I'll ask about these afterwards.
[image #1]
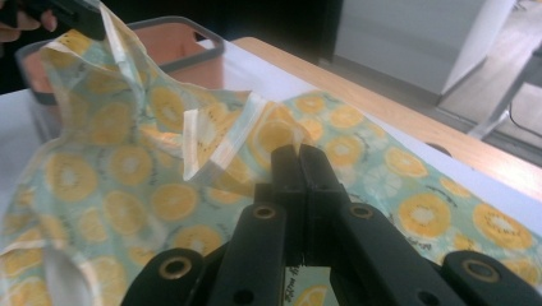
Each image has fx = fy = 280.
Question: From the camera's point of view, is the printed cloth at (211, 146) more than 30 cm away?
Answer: No

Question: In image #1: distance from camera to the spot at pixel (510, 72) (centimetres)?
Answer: 195.7 cm

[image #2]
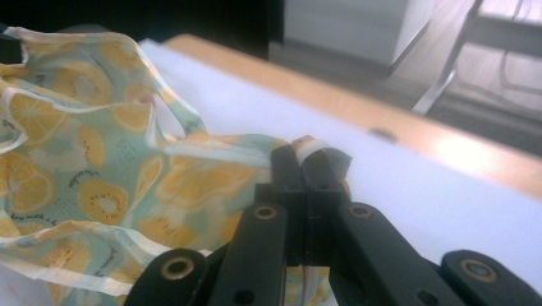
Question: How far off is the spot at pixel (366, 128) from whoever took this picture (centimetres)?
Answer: 41.4 cm

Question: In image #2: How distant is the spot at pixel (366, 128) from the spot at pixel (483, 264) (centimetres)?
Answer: 37.5 cm

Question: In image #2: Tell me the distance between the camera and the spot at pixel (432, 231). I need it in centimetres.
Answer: 28.3 cm

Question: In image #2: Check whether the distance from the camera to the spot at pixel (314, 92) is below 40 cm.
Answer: No

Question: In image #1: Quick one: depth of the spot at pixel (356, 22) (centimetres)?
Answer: 171.8 cm

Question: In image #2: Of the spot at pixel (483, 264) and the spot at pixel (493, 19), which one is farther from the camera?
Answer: The spot at pixel (493, 19)

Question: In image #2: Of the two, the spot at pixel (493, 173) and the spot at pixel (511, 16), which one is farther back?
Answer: The spot at pixel (511, 16)

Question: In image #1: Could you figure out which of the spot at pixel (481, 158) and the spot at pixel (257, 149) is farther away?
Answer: The spot at pixel (481, 158)

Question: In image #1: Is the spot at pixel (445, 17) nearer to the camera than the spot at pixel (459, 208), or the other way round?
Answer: The spot at pixel (459, 208)

